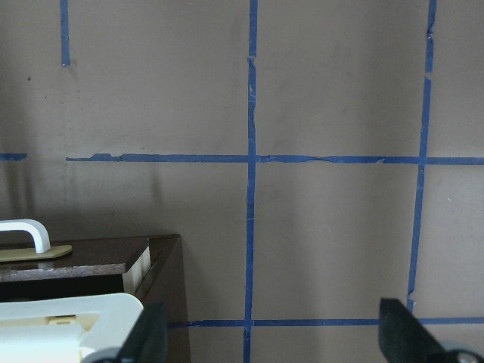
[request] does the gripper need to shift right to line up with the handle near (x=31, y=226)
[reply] no
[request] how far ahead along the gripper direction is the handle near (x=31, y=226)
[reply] 7.9 in
